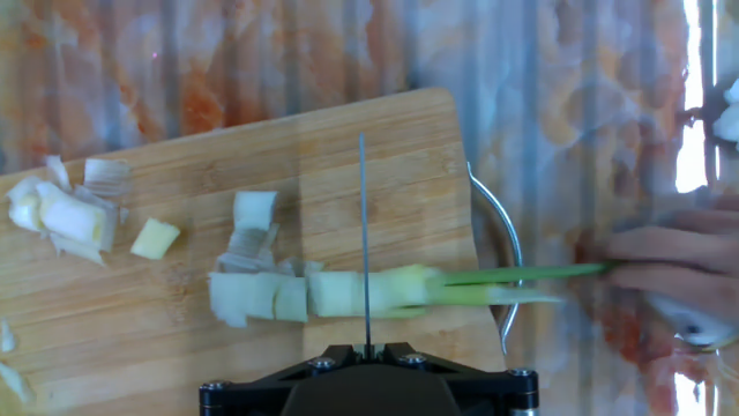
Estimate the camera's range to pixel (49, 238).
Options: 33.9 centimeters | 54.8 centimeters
33.9 centimeters

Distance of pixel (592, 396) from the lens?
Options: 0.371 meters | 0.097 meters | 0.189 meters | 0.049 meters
0.371 meters

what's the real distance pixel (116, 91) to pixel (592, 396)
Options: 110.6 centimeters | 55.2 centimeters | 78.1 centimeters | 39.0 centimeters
39.0 centimeters

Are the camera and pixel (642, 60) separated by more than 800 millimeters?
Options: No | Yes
No

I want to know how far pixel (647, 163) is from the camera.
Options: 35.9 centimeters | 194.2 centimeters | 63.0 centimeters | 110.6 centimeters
35.9 centimeters

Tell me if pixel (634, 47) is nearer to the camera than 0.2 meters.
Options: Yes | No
No

